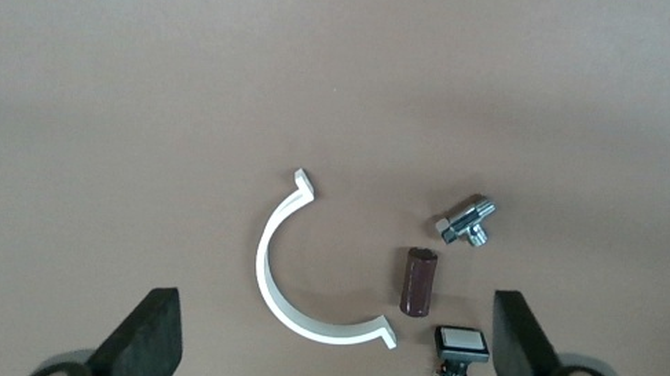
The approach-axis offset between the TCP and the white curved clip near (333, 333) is 35.1 centimeters.
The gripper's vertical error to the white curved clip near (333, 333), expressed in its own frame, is 18.3 centimeters down.
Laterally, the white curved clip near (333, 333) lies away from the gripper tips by 2.7 centimeters to the left.
